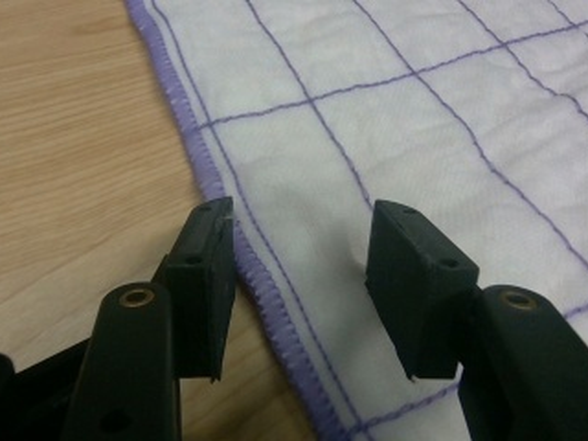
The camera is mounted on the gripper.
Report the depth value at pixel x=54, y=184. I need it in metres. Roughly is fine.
0.11 metres
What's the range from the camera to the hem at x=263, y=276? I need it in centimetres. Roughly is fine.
11 centimetres
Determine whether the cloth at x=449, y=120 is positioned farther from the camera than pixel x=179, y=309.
yes
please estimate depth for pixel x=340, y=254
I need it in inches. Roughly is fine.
5 inches
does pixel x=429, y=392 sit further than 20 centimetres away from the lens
no
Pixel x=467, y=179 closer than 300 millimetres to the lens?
yes
